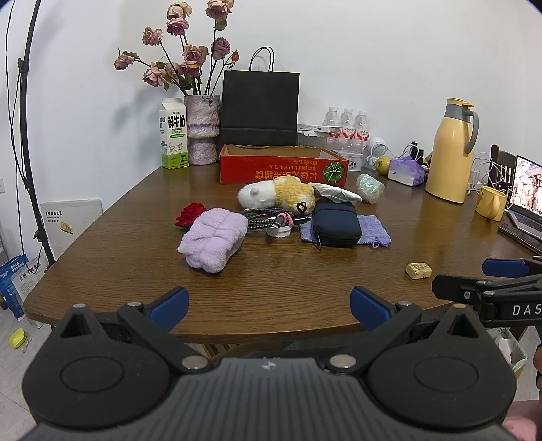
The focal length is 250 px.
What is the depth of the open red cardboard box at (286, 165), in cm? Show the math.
Real size ≈ 32.1 cm
Edges: (218, 164), (347, 166)
Size in pixels = sqrt((347 - 218)^2 + (166 - 164)^2) = 129 px
Distance from the camera = focal length * real size / size in pixels = 250 * 32.1 / 129 = 62.2 cm
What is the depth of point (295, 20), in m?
0.709
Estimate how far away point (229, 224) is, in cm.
28.8
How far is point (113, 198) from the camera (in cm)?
93.1
